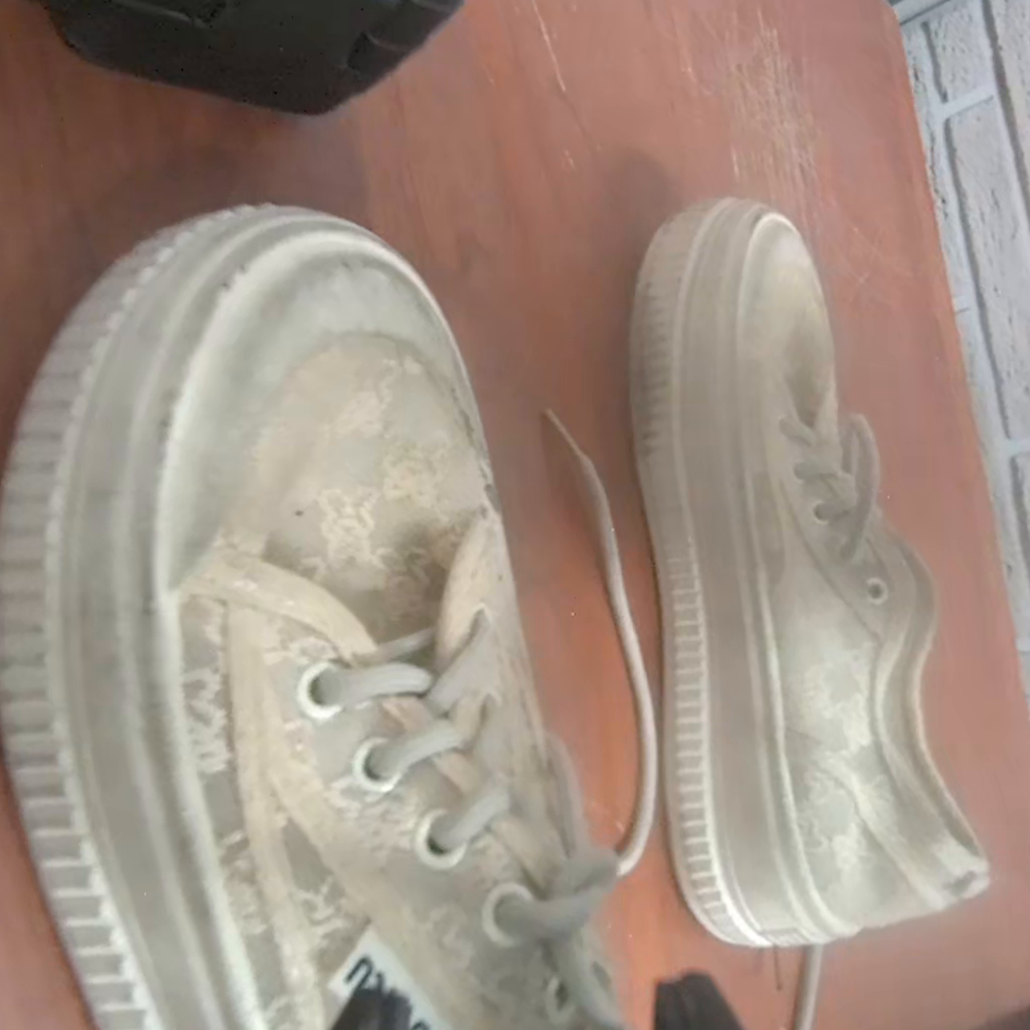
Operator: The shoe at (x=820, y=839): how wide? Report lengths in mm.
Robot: About 83 mm across.
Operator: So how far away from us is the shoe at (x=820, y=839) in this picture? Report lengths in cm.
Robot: Close to 27 cm.
